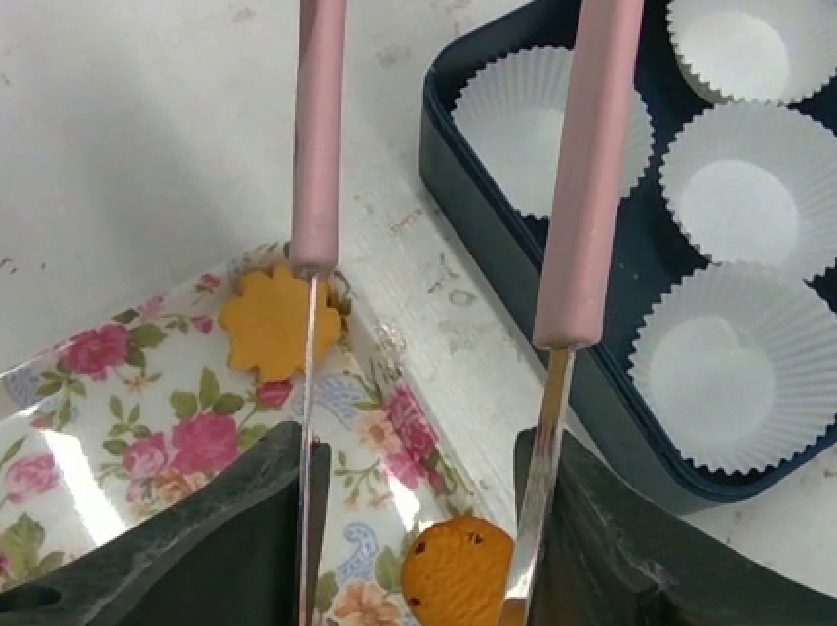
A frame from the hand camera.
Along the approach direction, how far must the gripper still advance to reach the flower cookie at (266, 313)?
125 millimetres
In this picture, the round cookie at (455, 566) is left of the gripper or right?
right
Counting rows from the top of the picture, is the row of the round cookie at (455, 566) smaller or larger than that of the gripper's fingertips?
larger
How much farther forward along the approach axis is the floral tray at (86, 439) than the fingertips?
88 millimetres
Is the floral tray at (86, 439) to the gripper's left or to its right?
left
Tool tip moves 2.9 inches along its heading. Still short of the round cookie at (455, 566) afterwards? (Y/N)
N
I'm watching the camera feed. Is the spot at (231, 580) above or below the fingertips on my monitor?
below
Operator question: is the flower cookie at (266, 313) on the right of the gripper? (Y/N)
N
